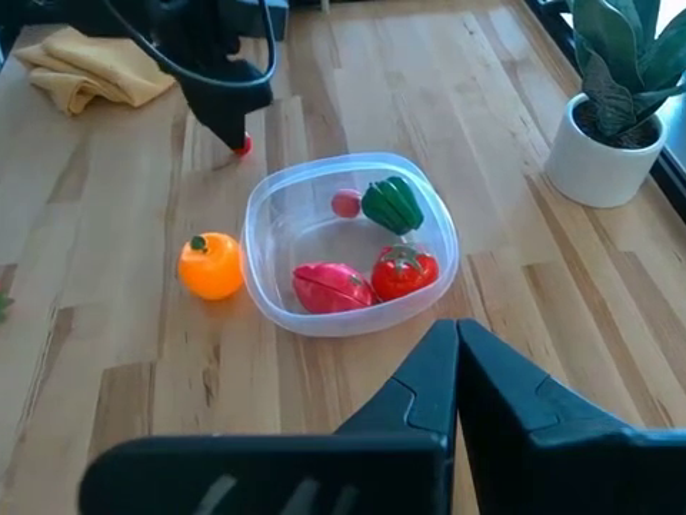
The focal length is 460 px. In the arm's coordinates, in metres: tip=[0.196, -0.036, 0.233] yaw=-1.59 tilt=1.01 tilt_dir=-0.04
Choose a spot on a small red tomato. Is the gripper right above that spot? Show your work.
Small red tomato: at (405, 271)
Where the gripper would land: (416, 512)
Gap right in the image ~ -0.010 m
Gap up in the image ~ 0.170 m
Image right, in the arm's axes = (cos(yaw), sin(yaw)) = (cos(-1.59), sin(-1.59)) = (-0.019, -1.000)
Image up, in the arm's axes = (-sin(yaw), cos(yaw)) = (1.000, -0.019)
Move = gap right * image right + gap up * image up = -0.010 * (-0.019, -1.000) + 0.170 * (1.000, -0.019) = (0.170, 0.007) m
Target = tip + move = (0.196, -0.036) + (0.170, 0.007) = (0.366, -0.029) m
Length of the move = sqrt(0.170**2 + 0.007**2) = 0.170 m
Lined up (within 0.02 m)? 0.170 >= 0.02, so no
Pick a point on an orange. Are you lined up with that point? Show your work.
Orange: at (212, 252)
Where the gripper would land: (416, 512)
Gap right in the image ~ -0.166 m
Gap up in the image ~ 0.177 m
Image right, in the arm's axes = (cos(yaw), sin(yaw)) = (cos(-1.59), sin(-1.59)) = (-0.019, -1.000)
Image up, in the arm's axes = (-sin(yaw), cos(yaw)) = (1.000, -0.019)
Move = gap right * image right + gap up * image up = -0.166 * (-0.019, -1.000) + 0.177 * (1.000, -0.019) = (0.180, 0.163) m
Target = tip + move = (0.196, -0.036) + (0.180, 0.163) = (0.376, 0.127) m
Length of the move = sqrt(0.180**2 + 0.163**2) = 0.243 m
Lined up (within 0.02 m)? 0.243 >= 0.02, so no
